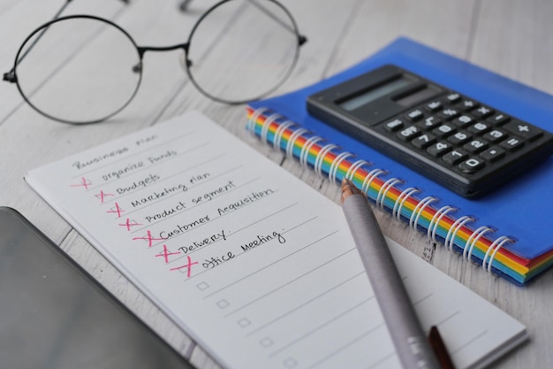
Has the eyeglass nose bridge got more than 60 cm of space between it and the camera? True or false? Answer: False.
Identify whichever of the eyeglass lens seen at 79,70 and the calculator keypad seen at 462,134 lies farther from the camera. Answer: eyeglass lens
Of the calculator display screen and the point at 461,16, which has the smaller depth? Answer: calculator display screen
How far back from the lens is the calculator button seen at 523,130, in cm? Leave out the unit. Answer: 32.1
